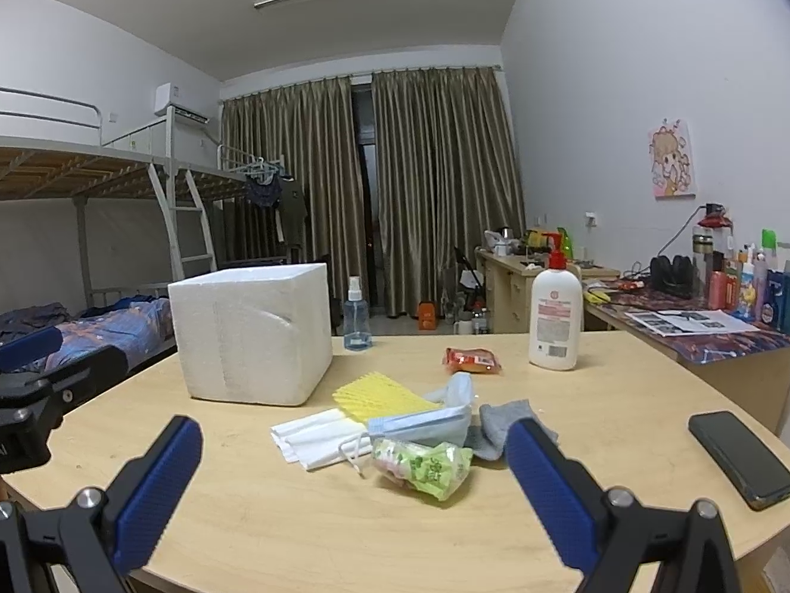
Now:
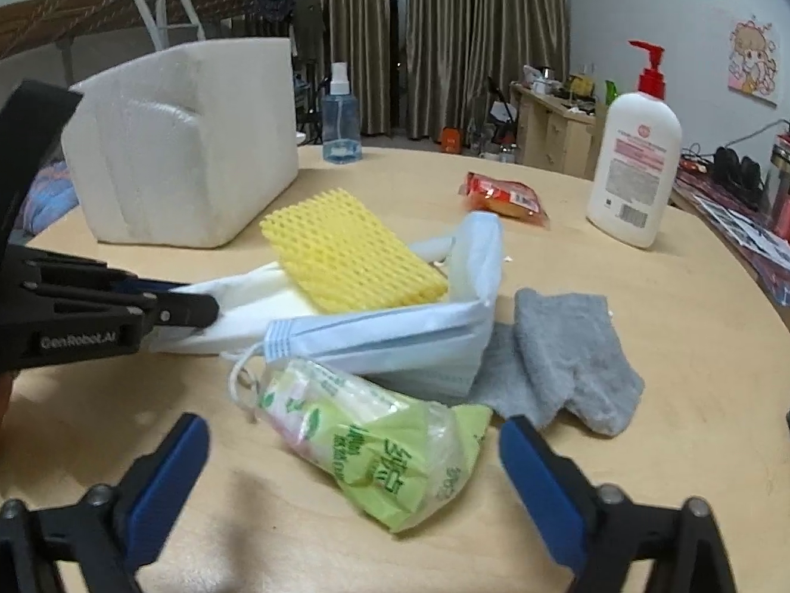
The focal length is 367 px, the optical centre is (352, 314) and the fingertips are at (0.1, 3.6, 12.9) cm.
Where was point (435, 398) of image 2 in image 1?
[449, 442]
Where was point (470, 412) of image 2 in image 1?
[464, 450]
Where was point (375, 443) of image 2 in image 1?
[427, 460]
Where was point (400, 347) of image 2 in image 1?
[431, 425]
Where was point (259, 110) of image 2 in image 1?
[316, 317]
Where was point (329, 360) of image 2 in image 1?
[401, 434]
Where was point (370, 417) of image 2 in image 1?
[422, 453]
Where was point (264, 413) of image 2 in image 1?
[376, 461]
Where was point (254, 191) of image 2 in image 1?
[315, 370]
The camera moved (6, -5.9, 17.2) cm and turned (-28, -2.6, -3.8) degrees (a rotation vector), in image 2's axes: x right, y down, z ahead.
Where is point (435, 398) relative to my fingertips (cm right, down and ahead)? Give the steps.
Match in image 1: (449, 442)
Lens distortion: too large to triangulate
Estimated depth ~ 15.1 cm
Right of the camera ~ 3.5 cm
Down from the camera ~ 3.6 cm
From the fingertips = (right, down, depth) - fingertips = (3.5, 3.6, 15.1) - (0.1, 3.6, 12.9) = (3.4, 0.0, 2.2) cm
If I closed now, would that point be between the fingertips? no
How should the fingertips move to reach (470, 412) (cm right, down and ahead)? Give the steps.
Match in image 1: (464, 450)
Lens distortion: too large to triangulate
Estimated depth ~ 11.9 cm
Right of the camera ~ 4.1 cm
Down from the camera ~ 3.4 cm
From the fingertips = (right, down, depth) - fingertips = (4.1, 3.4, 11.9) - (0.1, 3.6, 12.9) = (4.0, -0.2, -1.0) cm
If I closed now, would that point be between the fingertips? maybe
